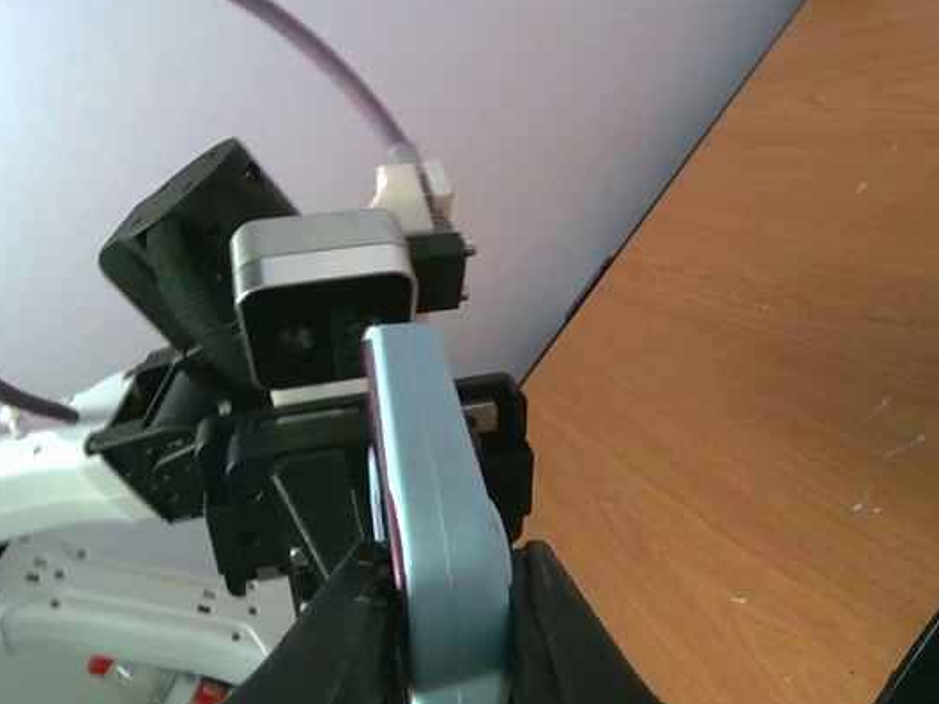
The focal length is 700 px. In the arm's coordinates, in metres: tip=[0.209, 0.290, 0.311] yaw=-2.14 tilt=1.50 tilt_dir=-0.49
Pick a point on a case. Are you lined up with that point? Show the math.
Case: at (439, 496)
Where the gripper would land if lowered straight down: below the image
Error right in the image ≈ 0.012 m
Error up in the image ≈ -0.004 m
Image right, in the arm's axes = (cos(yaw), sin(yaw)) = (cos(-2.14), sin(-2.14)) = (-0.539, -0.842)
Image up, in the arm's axes = (-sin(yaw), cos(yaw)) = (0.842, -0.539)
Move = error right × image right + error up × image up = 0.012 × (-0.539, -0.842) + (-0.004) × (0.842, -0.539) = (-0.010, -0.008) m
Goal = tip + move = (0.209, 0.290) + (-0.010, -0.008) = (0.199, 0.282) m
Length of the move = √((-0.010)² + (-0.008)²) = 0.013 m
Lined up (within 0.02 m)? 0.013 < 0.02, so yes
